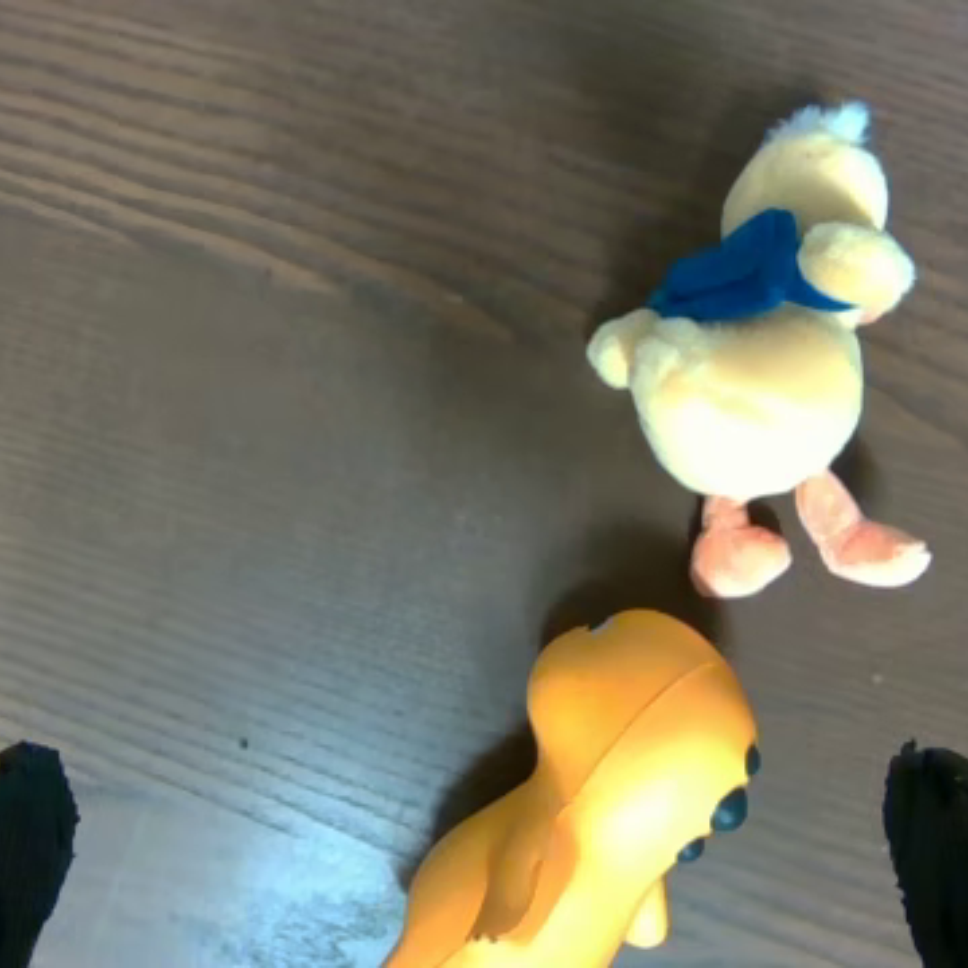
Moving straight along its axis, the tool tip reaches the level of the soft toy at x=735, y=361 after 0.16 metres.
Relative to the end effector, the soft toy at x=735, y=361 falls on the right.
